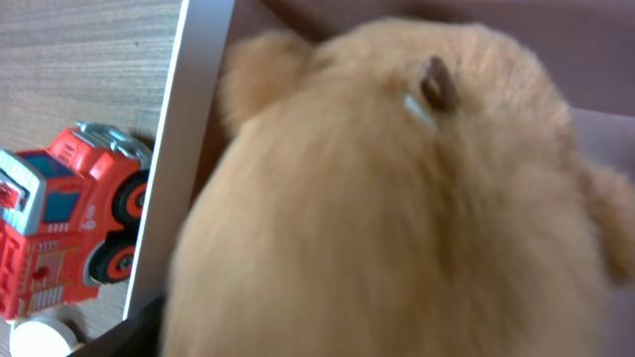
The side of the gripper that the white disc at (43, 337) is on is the left.
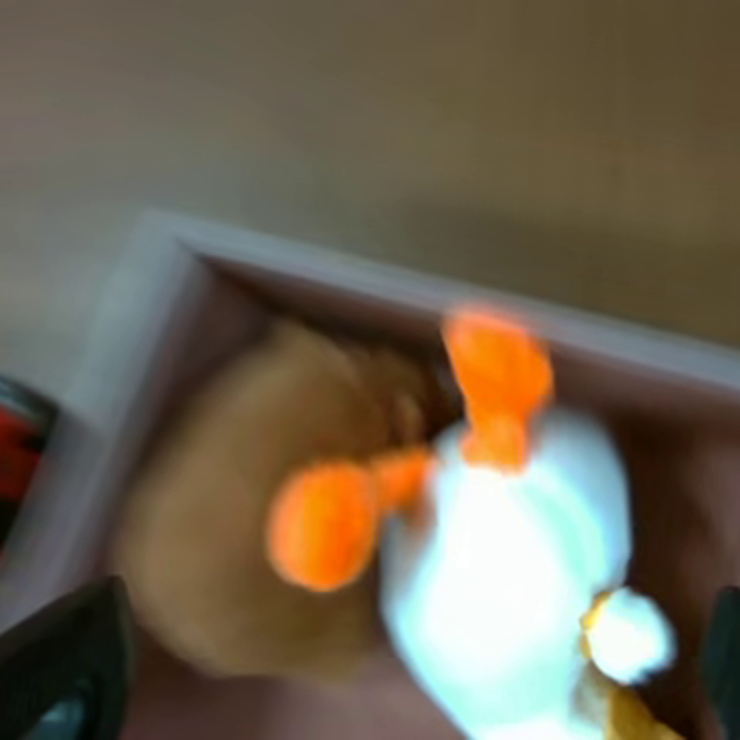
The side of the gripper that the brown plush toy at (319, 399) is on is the left.
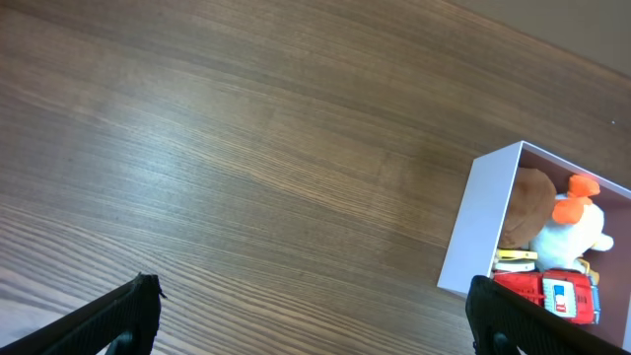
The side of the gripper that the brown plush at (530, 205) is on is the right.
